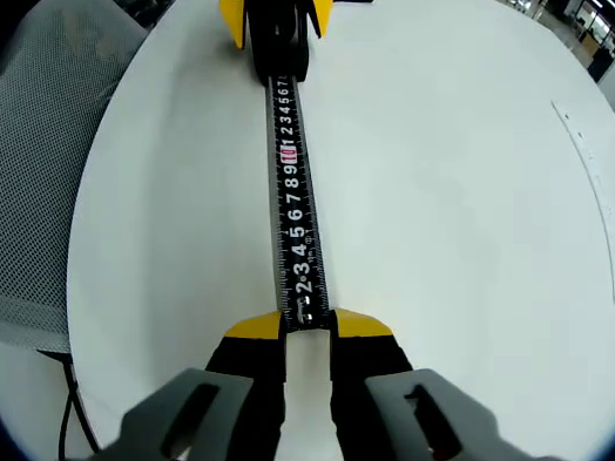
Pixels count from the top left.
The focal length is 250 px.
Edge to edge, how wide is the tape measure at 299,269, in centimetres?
~2.4 centimetres
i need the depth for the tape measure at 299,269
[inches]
~4.8 inches
